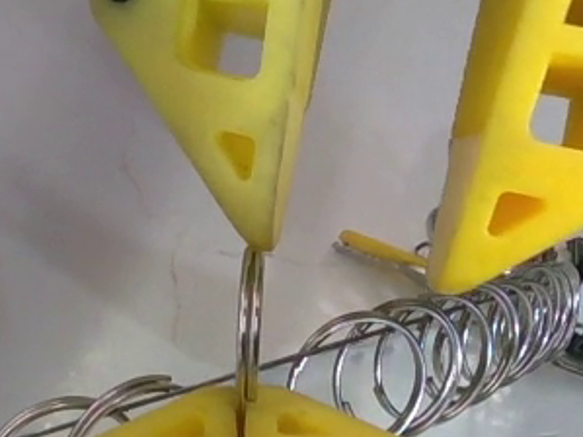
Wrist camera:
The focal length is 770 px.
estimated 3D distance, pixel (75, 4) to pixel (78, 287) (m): 0.17
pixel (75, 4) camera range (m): 0.38
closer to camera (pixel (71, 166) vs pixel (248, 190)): pixel (248, 190)
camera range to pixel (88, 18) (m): 0.37
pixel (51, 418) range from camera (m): 0.25
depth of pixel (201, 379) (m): 0.25
